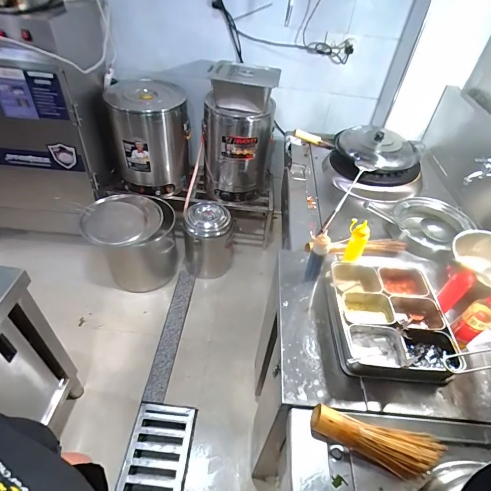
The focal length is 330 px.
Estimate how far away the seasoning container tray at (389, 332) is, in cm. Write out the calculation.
Endpoints: (332, 263), (464, 368)
Physical size ≈ 45.6 cm
Size in pixels = √((464 − 332)² + (368 − 263)²) = 169 px
Depth = focal length × physical size ÷ size in pixels = 330 × 45.6 ÷ 169 = 89.0 cm
